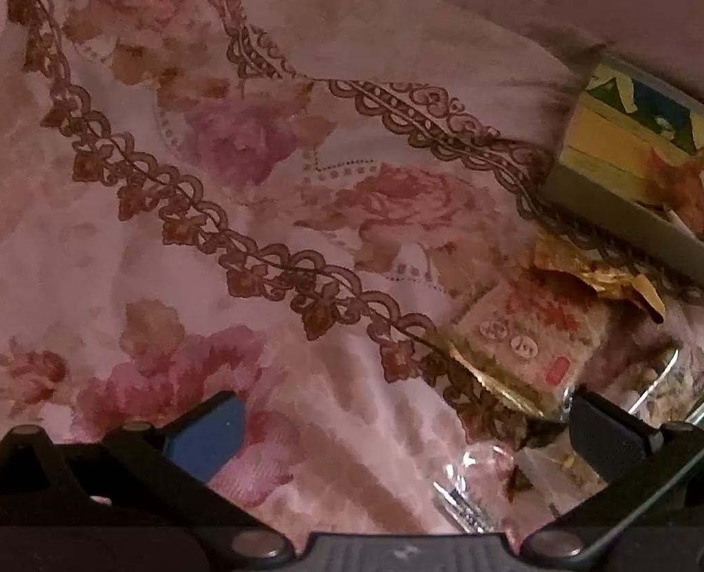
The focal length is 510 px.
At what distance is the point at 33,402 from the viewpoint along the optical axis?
214 millimetres

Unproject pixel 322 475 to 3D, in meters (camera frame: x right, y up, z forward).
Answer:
(-0.014, -0.082, 0.210)

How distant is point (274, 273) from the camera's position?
0.939 feet

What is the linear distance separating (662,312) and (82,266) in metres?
0.34

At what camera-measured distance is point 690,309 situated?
29.8 cm

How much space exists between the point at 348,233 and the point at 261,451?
141 mm

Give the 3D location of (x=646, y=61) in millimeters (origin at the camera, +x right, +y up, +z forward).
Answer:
(334, 262, 474)

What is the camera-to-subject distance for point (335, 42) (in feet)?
1.36

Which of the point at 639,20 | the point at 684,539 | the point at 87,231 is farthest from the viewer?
the point at 639,20

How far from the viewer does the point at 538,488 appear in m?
0.21

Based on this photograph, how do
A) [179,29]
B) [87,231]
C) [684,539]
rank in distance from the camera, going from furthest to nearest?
[179,29] → [87,231] → [684,539]

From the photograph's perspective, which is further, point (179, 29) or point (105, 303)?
point (179, 29)

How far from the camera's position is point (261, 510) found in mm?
200

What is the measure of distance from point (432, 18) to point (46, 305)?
0.40 m

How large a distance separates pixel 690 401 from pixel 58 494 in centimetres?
28.9

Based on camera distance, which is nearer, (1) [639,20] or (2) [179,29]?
(2) [179,29]

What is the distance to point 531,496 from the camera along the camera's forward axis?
0.709 ft

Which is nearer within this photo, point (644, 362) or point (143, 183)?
point (644, 362)

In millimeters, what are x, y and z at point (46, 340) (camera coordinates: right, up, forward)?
(-165, -30, 236)

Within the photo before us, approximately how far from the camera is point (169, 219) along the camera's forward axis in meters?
0.29

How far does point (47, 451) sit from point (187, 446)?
0.03 m

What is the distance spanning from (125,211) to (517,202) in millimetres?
260

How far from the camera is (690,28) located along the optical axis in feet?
1.47
